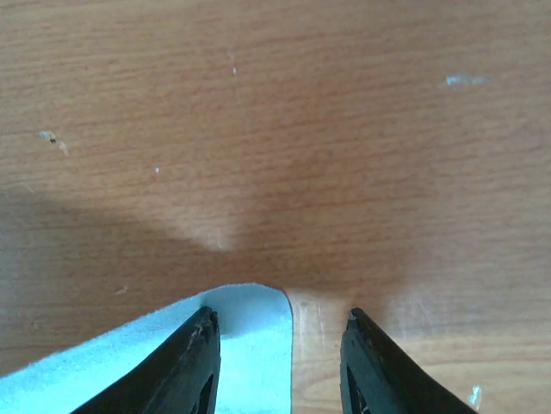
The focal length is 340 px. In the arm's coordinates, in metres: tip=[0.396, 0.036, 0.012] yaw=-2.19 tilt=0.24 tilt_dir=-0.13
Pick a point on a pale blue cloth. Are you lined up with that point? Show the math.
Pale blue cloth: at (56, 384)
Spot straight below the gripper: (281, 315)
Gap right in the image ≈ -0.079 m
Gap up in the image ≈ -0.033 m
Image right, in the arm's axes = (cos(yaw), sin(yaw)) = (cos(-2.19), sin(-2.19)) = (-0.580, -0.814)
Image up, in the arm's axes = (-sin(yaw), cos(yaw)) = (0.814, -0.580)
Move = gap right × image right + gap up × image up = -0.079 × (-0.580, -0.814) + (-0.033) × (0.814, -0.580) = (0.019, 0.083) m
New position = tip + move = (0.396, 0.036) + (0.019, 0.083) = (0.415, 0.119) m
Length of the move = √(0.019² + 0.083²) = 0.085 m
Lined up (within 0.02 m)? 0.085 ≥ 0.02, so no
